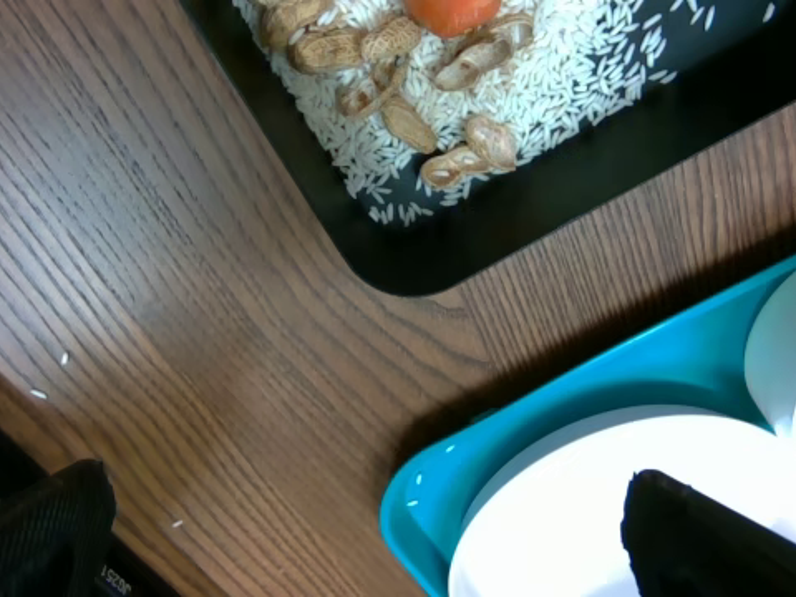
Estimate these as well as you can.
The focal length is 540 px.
[request] In this image, how far are the gripper's fingertips from the black tray at [753, 65]?
[reply] The black tray at [753, 65] is 7 inches away.
